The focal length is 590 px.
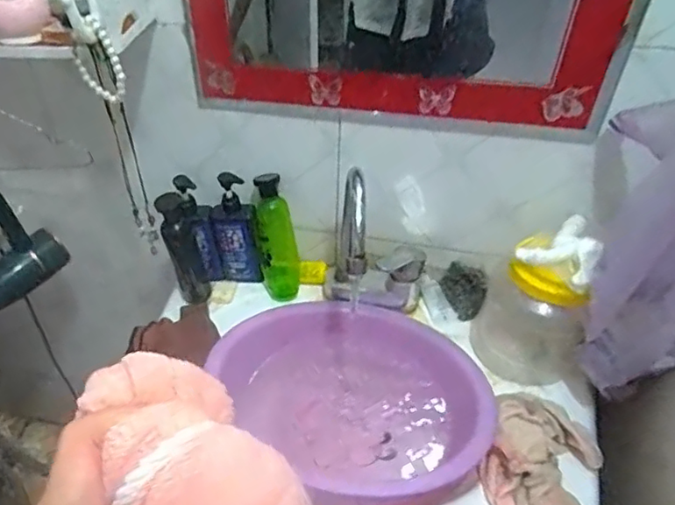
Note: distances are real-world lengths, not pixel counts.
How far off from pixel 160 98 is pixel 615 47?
1.764 feet

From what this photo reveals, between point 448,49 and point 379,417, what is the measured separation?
44.84 inches

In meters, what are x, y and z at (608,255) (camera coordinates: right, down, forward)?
(0.281, 0.006, 0.676)

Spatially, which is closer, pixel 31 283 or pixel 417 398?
pixel 417 398

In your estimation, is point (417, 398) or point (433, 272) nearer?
point (417, 398)

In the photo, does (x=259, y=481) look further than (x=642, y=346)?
No

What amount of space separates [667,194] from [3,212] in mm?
879

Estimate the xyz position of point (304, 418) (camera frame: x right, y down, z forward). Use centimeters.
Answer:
(-4.7, 23.1, 79.8)

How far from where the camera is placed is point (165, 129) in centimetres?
82.2

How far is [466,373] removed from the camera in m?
0.80

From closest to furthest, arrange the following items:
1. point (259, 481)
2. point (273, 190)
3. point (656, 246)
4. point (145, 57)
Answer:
point (259, 481) < point (656, 246) < point (145, 57) < point (273, 190)

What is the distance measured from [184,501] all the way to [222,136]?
26.05 inches

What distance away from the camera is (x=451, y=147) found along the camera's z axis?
79.3 centimetres

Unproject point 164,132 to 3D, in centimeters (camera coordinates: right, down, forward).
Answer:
(-24.7, -16.8, 82.5)

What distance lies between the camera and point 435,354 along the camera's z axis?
0.83 metres

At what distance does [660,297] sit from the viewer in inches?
26.01

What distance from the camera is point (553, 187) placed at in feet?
2.60

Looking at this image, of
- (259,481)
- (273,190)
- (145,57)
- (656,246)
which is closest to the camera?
(259,481)

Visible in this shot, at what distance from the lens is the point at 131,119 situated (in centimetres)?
81.0

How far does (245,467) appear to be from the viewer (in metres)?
0.26

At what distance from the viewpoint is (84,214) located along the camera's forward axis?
1.04 meters

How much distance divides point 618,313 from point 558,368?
5.83 inches

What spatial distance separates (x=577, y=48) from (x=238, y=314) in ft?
1.82
